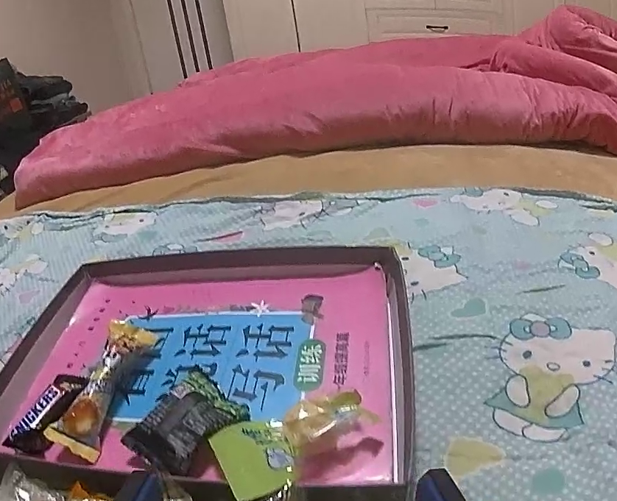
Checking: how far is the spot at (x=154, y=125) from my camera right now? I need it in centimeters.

73.8 centimeters

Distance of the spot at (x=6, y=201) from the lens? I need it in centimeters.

82.3 centimeters

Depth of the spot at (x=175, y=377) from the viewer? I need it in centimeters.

30.5 centimeters

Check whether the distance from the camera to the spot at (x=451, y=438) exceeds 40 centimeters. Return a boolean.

false

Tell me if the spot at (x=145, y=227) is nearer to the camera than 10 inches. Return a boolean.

false

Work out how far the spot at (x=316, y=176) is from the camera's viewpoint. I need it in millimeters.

603 millimeters

